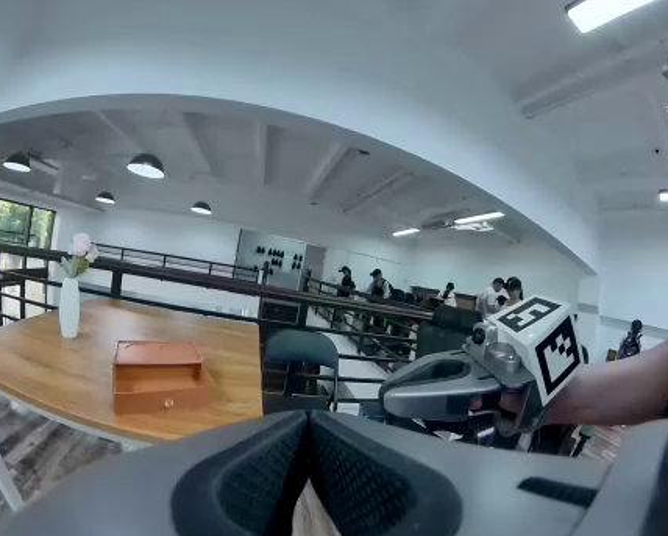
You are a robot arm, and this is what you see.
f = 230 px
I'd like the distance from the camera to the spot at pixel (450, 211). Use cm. 580.9 cm
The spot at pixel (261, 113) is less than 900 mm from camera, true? nope
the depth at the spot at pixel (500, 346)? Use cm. 21.0 cm
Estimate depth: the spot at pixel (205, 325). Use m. 1.114 m
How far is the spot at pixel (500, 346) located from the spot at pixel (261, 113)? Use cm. 199.4 cm
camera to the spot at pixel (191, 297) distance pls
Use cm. 514.5 cm
